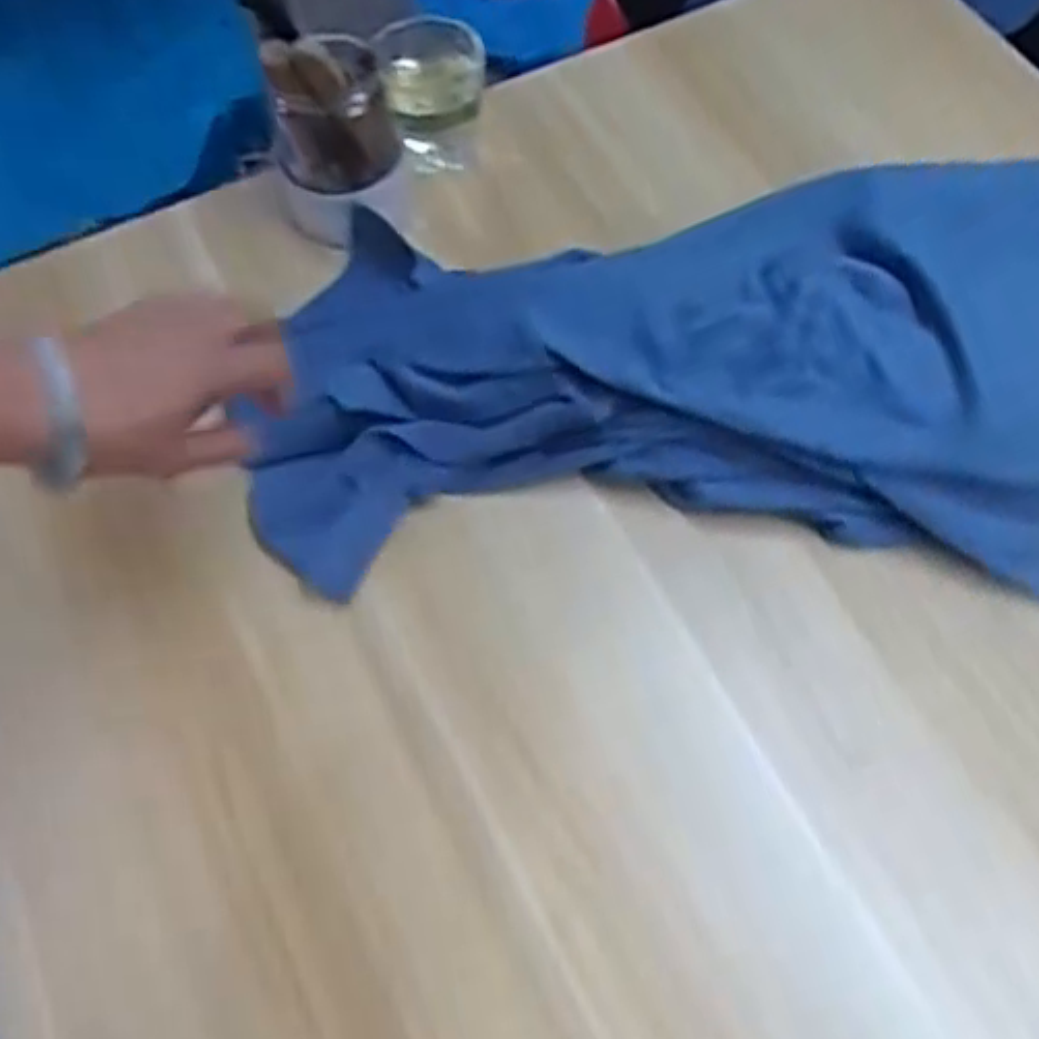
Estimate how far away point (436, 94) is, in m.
0.749
